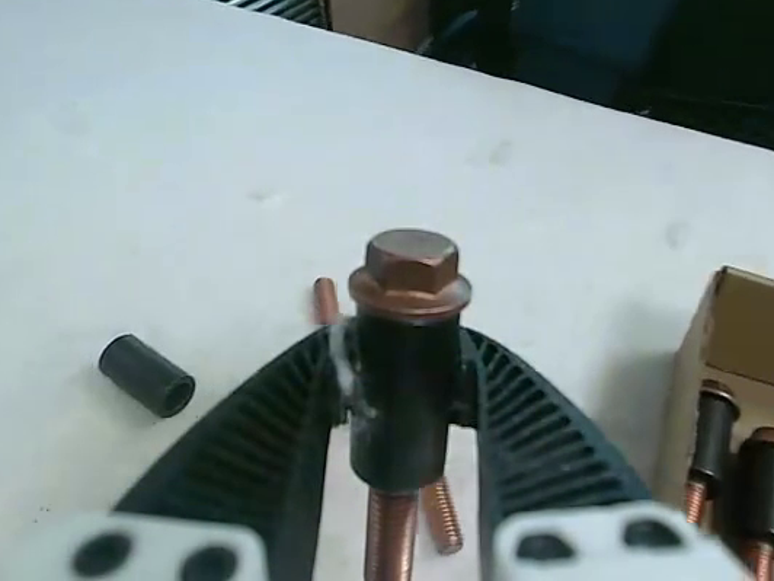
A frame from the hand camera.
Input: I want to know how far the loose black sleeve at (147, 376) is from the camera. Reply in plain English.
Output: The estimated depth of the loose black sleeve at (147, 376) from the camera is 23.2 centimeters.
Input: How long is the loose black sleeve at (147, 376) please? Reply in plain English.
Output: Measured end to end, the loose black sleeve at (147, 376) is approximately 3.8 centimeters.
